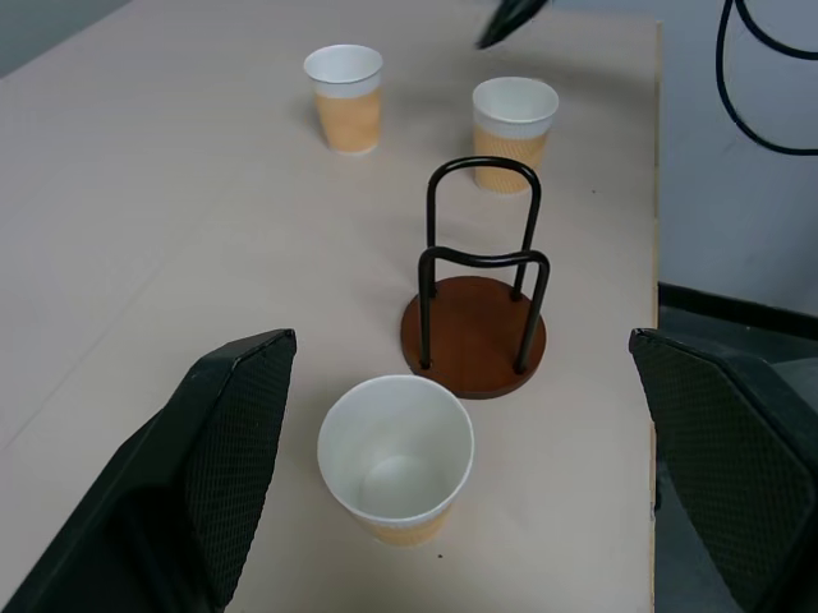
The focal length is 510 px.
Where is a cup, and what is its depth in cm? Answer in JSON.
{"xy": [396, 439], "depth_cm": 28.8}
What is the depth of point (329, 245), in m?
0.42
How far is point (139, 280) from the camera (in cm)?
40.7
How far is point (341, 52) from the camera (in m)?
0.46
